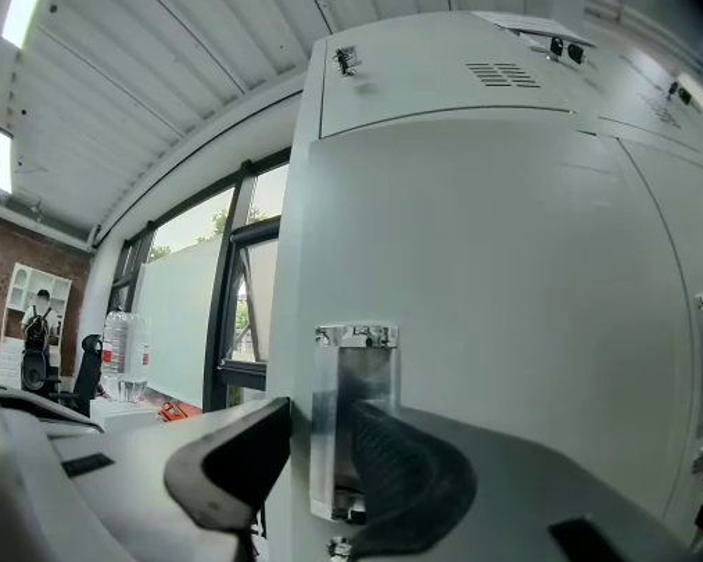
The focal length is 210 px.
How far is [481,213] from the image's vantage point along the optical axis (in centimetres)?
11.6

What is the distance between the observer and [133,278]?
1.671 m

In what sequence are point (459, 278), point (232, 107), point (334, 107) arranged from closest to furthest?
1. point (459, 278)
2. point (334, 107)
3. point (232, 107)

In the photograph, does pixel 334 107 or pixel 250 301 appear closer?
pixel 334 107

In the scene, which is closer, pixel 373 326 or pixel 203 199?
pixel 373 326

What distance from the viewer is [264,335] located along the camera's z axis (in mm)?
1167

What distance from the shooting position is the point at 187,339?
3.915 ft

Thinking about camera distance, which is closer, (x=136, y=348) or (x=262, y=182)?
(x=136, y=348)

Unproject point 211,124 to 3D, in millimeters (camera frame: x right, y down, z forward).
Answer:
(-955, -1146, 1104)

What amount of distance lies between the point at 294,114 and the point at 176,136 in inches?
44.33

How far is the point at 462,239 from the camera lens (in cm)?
11.4

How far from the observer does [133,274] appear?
1.683 meters

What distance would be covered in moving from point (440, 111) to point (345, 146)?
0.288 feet

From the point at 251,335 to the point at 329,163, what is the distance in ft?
4.232

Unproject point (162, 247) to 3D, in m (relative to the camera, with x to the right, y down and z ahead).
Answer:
(-1.921, -0.375, 1.644)

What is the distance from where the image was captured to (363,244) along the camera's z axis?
12.9cm

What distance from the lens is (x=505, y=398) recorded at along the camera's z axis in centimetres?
9.0

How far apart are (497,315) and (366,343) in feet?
0.233

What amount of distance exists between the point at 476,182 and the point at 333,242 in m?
0.101

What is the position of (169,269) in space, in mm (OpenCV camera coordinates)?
(-1620, -122, 1474)

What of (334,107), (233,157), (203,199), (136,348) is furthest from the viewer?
(203,199)

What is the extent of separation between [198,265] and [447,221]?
5.587 feet

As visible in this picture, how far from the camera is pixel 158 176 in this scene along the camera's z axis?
136.4cm
